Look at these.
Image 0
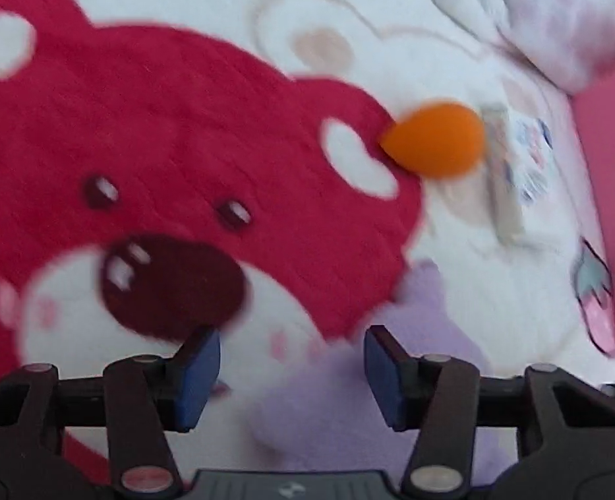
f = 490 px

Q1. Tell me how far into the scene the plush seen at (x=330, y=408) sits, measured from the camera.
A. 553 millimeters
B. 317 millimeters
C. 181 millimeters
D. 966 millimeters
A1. C. 181 millimeters

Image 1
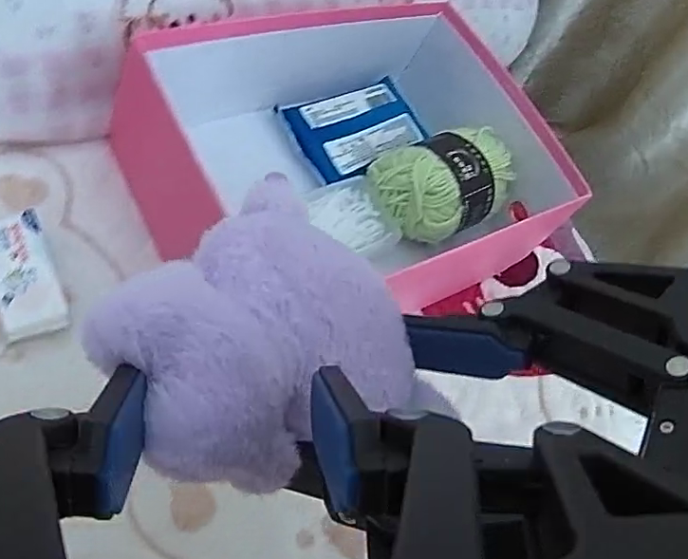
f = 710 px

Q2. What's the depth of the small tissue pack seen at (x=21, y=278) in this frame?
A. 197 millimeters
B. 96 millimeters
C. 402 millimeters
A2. C. 402 millimeters

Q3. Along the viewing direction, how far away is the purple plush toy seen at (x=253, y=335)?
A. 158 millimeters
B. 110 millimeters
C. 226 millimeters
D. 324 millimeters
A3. A. 158 millimeters

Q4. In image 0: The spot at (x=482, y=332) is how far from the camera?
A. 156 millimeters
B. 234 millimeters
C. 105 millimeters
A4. B. 234 millimeters

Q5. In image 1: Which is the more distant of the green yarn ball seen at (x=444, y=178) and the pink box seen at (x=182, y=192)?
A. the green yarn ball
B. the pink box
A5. A. the green yarn ball

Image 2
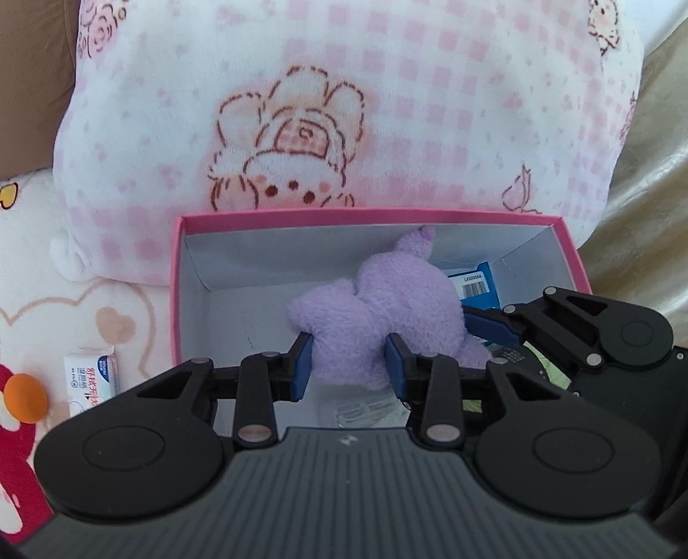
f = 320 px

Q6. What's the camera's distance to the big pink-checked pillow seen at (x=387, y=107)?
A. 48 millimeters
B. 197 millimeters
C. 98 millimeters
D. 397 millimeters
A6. B. 197 millimeters

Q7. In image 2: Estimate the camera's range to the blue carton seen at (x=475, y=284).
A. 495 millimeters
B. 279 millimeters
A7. B. 279 millimeters

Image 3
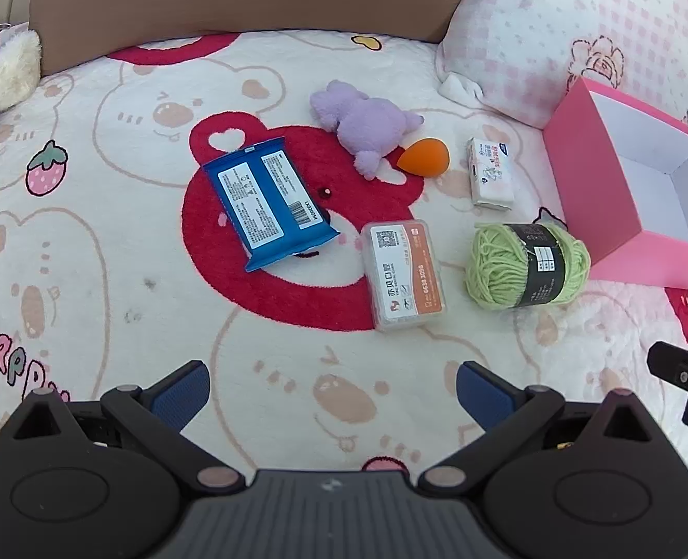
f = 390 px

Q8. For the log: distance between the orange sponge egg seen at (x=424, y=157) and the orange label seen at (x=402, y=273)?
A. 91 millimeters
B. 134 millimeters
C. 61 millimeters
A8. B. 134 millimeters

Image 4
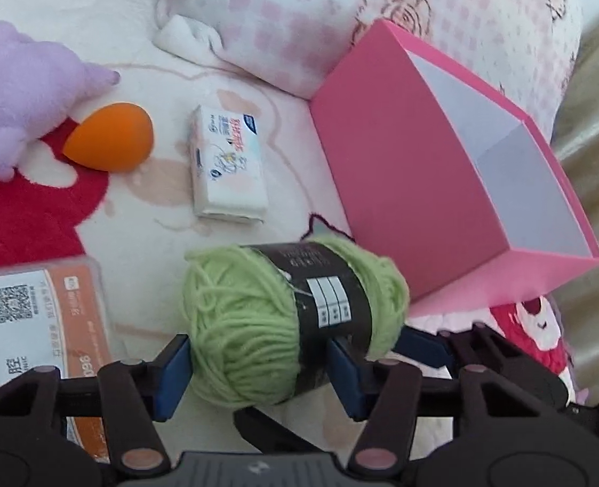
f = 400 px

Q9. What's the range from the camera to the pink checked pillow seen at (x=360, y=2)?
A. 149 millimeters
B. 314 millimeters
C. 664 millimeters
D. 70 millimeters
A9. B. 314 millimeters

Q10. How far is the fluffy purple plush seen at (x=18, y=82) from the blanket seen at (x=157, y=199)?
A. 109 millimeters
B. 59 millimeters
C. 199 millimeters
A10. A. 109 millimeters

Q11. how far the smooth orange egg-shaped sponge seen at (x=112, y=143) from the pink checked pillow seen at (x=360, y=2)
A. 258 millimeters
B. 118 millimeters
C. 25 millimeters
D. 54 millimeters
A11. A. 258 millimeters

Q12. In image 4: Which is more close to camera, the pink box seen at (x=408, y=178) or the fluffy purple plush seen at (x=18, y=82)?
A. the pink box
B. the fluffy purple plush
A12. B. the fluffy purple plush

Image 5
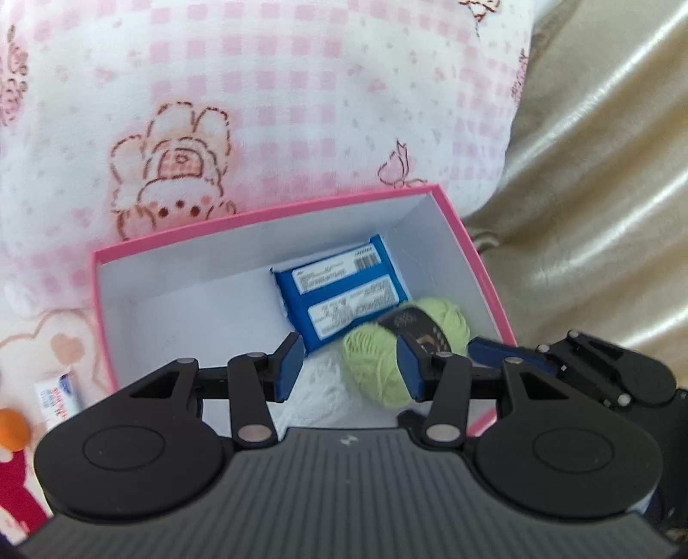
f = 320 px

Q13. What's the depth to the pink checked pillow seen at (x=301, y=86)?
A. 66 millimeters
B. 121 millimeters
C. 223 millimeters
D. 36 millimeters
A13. C. 223 millimeters

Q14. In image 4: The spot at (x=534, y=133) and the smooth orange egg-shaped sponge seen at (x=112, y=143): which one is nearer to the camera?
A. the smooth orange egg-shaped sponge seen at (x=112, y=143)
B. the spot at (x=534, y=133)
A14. A. the smooth orange egg-shaped sponge seen at (x=112, y=143)

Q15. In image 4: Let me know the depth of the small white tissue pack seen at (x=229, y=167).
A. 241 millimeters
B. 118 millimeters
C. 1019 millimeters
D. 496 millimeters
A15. A. 241 millimeters

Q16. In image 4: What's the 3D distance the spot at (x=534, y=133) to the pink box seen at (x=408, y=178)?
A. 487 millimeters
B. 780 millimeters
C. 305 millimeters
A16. C. 305 millimeters

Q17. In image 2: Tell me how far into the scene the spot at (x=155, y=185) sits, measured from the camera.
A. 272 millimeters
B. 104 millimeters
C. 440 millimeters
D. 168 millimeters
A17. D. 168 millimeters

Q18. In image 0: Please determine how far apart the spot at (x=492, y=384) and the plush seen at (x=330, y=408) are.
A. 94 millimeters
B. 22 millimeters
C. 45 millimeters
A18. A. 94 millimeters

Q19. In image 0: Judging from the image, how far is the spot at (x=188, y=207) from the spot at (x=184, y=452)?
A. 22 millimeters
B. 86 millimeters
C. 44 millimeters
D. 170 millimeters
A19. B. 86 millimeters

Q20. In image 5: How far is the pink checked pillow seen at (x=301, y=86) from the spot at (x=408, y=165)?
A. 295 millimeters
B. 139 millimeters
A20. B. 139 millimeters

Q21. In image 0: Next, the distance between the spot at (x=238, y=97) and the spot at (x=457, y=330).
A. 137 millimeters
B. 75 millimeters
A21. A. 137 millimeters

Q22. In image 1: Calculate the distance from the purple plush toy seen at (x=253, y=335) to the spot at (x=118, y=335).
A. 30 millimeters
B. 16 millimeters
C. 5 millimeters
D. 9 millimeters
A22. A. 30 millimeters

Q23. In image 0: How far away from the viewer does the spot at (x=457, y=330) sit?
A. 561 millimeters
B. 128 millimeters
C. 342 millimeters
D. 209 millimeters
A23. D. 209 millimeters

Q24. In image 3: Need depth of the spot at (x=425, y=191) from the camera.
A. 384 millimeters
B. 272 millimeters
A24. A. 384 millimeters

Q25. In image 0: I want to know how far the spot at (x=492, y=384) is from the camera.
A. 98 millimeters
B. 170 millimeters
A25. A. 98 millimeters

